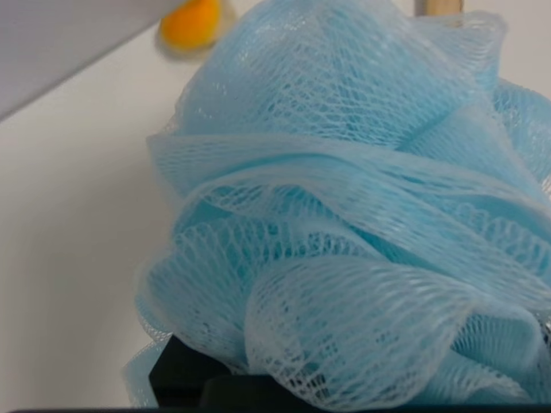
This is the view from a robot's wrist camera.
Quick one: depth of pixel <142, 41> in cm? Use a full sentence. As far as I can tell, pixel <142, 41> is 36.1 cm from the camera.
Report the depth value at pixel <18, 129>. (Unit: cm) Use a full sentence. The z-distance from the camera to pixel <18, 129> is 37.6 cm.
Give the 3D distance separating pixel <142, 41> and pixel <9, 256>. (Unit: cm) Use a full sentence. A straight line from pixel <142, 41> to pixel <9, 256> would be 23.9 cm long.
Please give distance of pixel <72, 179> from pixel <91, 219>. (Unit: cm) Use a full sentence. The Euclidean distance from pixel <72, 179> to pixel <91, 219> measures 4.4 cm.
